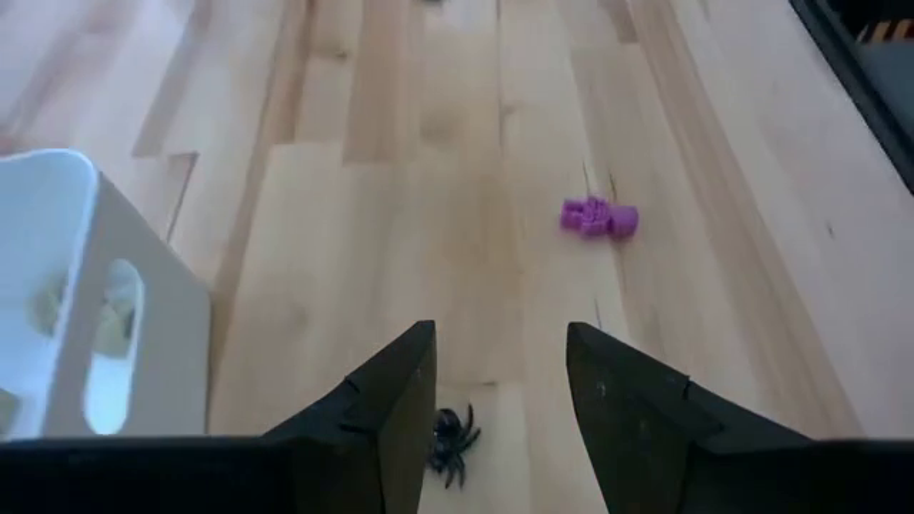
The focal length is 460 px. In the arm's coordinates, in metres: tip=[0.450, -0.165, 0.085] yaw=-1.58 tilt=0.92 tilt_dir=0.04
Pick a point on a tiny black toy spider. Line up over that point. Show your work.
Tiny black toy spider: at (454, 436)
Where the gripper would land: (500, 425)
Gap right in the picture ~ -0.017 m
Gap up in the picture ~ -0.003 m
Picture right, in the arm's axes = (cos(yaw), sin(yaw)) = (cos(-1.58), sin(-1.58)) = (-0.009, -1.000)
Picture up, in the arm's axes = (-sin(yaw), cos(yaw)) = (1.000, -0.009)
Move = gap right * picture right + gap up * picture up = -0.017 * (-0.009, -1.000) + (-0.003) * (1.000, -0.009) = (-0.003, 0.017) m
Goal = tip + move = (0.450, -0.165) + (-0.003, 0.017) = (0.447, -0.148) m
Distance to move = sqrt((-0.003)**2 + 0.017**2) = 0.017 m
Lined up to begin with (within 0.02 m)? 0.017 < 0.02, so yes
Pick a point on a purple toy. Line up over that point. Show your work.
Purple toy: at (597, 219)
Where the gripper would land: (500, 425)
Gap right in the picture ~ 0.047 m
Gap up in the picture ~ 0.086 m
Picture right, in the arm's axes = (cos(yaw), sin(yaw)) = (cos(-1.58), sin(-1.58)) = (-0.009, -1.000)
Picture up, in the arm's axes = (-sin(yaw), cos(yaw)) = (1.000, -0.009)
Move = gap right * picture right + gap up * picture up = 0.047 * (-0.009, -1.000) + 0.086 * (1.000, -0.009) = (0.086, -0.048) m
Goal = tip + move = (0.450, -0.165) + (0.086, -0.048) = (0.536, -0.213) m
Distance to move = sqrt(0.086**2 + (-0.048)**2) = 0.098 m
Lined up to begin with (within 0.02 m)? 0.098 >= 0.02, so no
